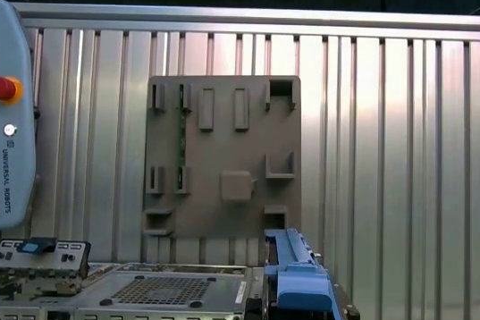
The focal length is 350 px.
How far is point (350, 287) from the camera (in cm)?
47.2
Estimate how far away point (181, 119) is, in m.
0.462
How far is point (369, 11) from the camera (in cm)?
133.7
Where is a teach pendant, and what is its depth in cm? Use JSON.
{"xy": [4, 107], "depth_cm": 43.8}
